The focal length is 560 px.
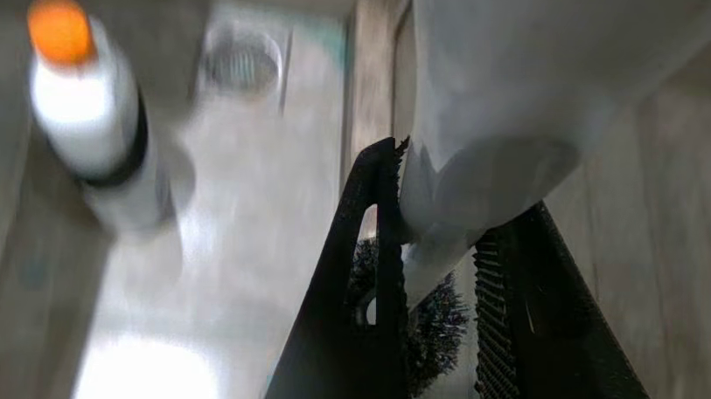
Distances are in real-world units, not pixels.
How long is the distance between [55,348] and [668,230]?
26.44 inches

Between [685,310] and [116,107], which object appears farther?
[685,310]

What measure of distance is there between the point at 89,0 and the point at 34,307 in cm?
33.2

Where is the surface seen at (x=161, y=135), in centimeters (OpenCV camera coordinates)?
(-20.3, -6.8, 60.1)

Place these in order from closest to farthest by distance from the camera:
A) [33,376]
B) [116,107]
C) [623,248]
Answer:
[116,107] → [33,376] → [623,248]

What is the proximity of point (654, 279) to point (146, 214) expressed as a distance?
1.805ft

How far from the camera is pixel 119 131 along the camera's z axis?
1.208ft

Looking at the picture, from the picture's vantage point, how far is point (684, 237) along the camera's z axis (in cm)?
66.7

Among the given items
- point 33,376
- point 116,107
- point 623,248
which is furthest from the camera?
point 623,248

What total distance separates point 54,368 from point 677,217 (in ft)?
2.280

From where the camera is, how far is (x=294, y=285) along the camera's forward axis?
0.572 metres

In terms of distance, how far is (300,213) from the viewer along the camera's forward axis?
59.9cm

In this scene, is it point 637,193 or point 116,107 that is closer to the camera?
point 116,107

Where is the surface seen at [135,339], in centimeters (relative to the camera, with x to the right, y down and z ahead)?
(-20.2, 12.9, 53.5)

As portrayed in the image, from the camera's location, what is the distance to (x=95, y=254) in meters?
0.554

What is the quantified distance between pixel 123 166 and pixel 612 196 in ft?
1.755

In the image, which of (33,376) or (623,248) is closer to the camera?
(33,376)

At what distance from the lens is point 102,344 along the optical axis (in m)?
0.528

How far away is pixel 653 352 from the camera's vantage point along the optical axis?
60.6 cm

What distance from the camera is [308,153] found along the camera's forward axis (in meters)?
0.623

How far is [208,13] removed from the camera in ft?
2.132

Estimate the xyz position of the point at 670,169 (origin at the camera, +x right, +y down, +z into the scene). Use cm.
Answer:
(40.3, -3.8, 70.0)

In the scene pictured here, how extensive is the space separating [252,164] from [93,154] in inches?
9.73
